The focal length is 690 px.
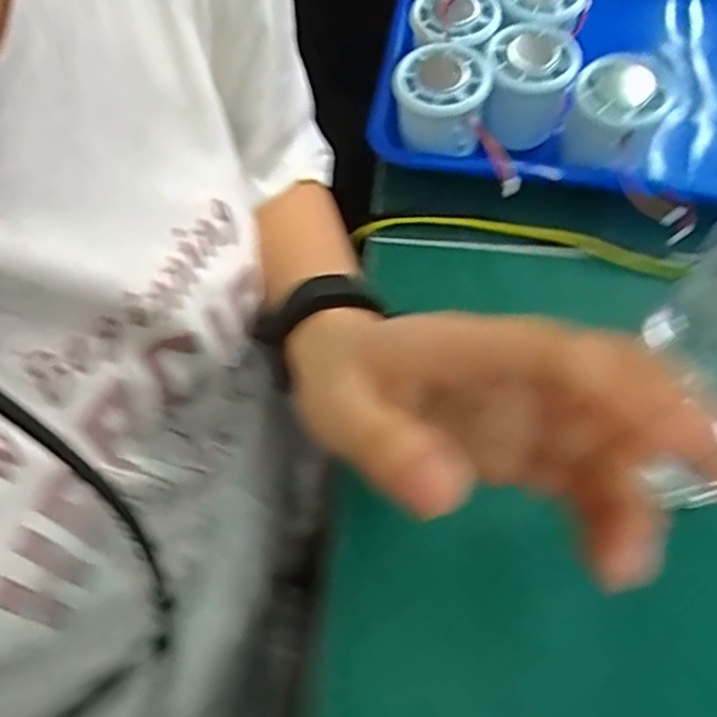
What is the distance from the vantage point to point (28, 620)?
9.21 inches

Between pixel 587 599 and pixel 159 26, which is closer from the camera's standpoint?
pixel 159 26

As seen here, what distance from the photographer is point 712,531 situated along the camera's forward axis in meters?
0.472

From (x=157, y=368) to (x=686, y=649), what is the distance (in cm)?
43.8

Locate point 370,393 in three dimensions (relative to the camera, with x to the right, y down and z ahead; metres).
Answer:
(0.004, 0.011, 0.214)

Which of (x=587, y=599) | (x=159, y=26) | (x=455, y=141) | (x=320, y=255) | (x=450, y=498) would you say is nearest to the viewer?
(x=450, y=498)

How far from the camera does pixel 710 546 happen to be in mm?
477

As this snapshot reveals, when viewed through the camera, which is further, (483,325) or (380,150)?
(380,150)

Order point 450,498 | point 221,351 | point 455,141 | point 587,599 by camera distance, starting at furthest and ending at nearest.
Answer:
point 587,599 > point 455,141 > point 221,351 > point 450,498

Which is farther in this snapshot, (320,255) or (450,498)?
(320,255)

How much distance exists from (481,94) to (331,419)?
269 mm

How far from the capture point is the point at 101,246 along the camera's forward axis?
0.236 meters

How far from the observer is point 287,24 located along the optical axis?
1.066 feet

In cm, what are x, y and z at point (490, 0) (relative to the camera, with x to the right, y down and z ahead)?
(8.4, -22.8, 44.4)

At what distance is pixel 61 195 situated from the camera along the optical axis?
0.723 feet

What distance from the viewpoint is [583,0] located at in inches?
17.61

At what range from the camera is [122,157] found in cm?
24.1

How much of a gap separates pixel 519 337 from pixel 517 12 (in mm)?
341

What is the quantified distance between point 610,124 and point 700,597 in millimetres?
328

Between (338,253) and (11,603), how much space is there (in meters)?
0.237

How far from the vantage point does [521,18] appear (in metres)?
0.446

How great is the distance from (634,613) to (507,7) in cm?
44.2

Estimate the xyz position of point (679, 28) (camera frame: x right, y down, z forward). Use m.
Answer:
(0.256, -0.262, 0.557)
